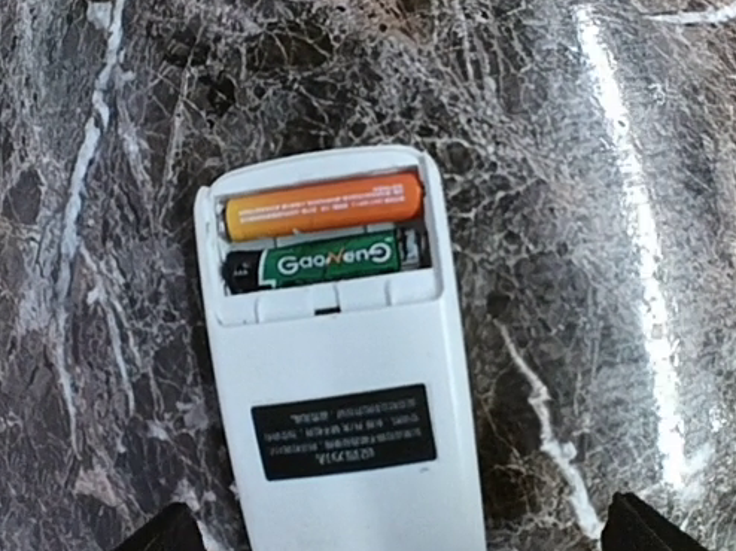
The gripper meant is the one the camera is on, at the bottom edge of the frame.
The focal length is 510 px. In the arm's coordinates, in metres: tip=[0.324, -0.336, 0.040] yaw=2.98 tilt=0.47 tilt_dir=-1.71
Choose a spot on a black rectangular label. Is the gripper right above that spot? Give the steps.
Black rectangular label: at (367, 431)
Where the gripper would land: (405, 517)
Error right in the picture ≈ -0.007 m
Error up in the picture ≈ 0.020 m
Picture right, in the arm's axes = (cos(yaw), sin(yaw)) = (cos(2.98), sin(2.98)) = (-0.987, 0.161)
Picture up, in the arm's axes = (-sin(yaw), cos(yaw)) = (-0.161, -0.987)
Move = error right · picture right + error up · picture up = -0.007 · (-0.987, 0.161) + 0.020 · (-0.161, -0.987) = (0.004, -0.021) m
Target = tip + move = (0.324, -0.336) + (0.004, -0.021) = (0.328, -0.357) m
Length of the move = √(0.004² + (-0.021)²) = 0.021 m
Lined up (within 0.02 m)? 0.021 ≥ 0.02, so no
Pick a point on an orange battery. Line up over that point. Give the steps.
Orange battery: at (367, 200)
Where the gripper would land: (405, 517)
Error right in the picture ≈ -0.007 m
Error up in the picture ≈ 0.068 m
Picture right, in the arm's axes = (cos(yaw), sin(yaw)) = (cos(2.98), sin(2.98)) = (-0.987, 0.161)
Picture up, in the arm's axes = (-sin(yaw), cos(yaw)) = (-0.161, -0.987)
Move = error right · picture right + error up · picture up = -0.007 · (-0.987, 0.161) + 0.068 · (-0.161, -0.987) = (-0.004, -0.068) m
Target = tip + move = (0.324, -0.336) + (-0.004, -0.068) = (0.320, -0.404) m
Length of the move = √((-0.004)² + (-0.068)²) = 0.068 m
Lined up before moving (within 0.02 m)? 0.068 ≥ 0.02, so no
